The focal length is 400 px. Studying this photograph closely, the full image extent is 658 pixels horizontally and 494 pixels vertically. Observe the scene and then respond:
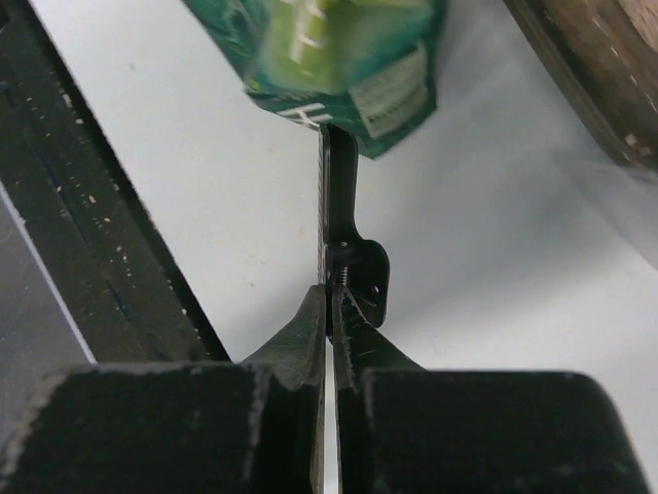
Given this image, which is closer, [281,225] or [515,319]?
[515,319]

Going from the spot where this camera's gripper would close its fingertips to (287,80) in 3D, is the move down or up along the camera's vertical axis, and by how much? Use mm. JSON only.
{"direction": "up", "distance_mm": 89}

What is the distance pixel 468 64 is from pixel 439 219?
11.3cm

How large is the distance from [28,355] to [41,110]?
10.04 inches

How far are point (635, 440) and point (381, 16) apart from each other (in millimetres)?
314

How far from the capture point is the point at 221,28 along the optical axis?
0.239 m

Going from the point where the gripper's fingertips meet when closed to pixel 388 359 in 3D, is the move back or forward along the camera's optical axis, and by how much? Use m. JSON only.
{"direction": "back", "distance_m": 0.067}

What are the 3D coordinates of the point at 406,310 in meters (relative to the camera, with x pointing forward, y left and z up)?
(0.311, -0.056, -0.047)

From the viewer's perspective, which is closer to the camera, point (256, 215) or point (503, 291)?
point (503, 291)

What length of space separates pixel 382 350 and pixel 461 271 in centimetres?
22.6

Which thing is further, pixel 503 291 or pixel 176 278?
pixel 176 278

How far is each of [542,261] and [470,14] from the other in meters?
0.182

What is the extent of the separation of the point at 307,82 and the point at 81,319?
362 mm

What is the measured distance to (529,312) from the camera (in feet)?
0.939

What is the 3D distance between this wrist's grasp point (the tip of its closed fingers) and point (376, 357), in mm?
67

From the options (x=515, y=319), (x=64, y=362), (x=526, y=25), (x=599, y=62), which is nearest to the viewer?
(x=599, y=62)

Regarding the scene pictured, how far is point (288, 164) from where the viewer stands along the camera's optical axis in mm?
330

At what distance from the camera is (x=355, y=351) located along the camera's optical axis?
0.087 meters

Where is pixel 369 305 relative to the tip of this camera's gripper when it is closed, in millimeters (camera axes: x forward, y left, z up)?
(1, -15, -4)

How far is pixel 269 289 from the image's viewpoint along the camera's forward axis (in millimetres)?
343

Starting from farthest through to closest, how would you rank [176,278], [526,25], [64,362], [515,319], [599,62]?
[64,362] → [176,278] → [515,319] → [526,25] → [599,62]

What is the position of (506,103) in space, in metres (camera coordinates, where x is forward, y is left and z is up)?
(0.281, -0.121, 0.102)

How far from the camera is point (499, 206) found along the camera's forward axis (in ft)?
0.942

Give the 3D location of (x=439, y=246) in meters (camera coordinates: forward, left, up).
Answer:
(0.301, -0.079, 0.002)

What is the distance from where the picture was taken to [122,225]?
1.244 ft

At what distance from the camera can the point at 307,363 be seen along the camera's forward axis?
80mm

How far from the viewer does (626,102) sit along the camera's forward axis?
196 mm
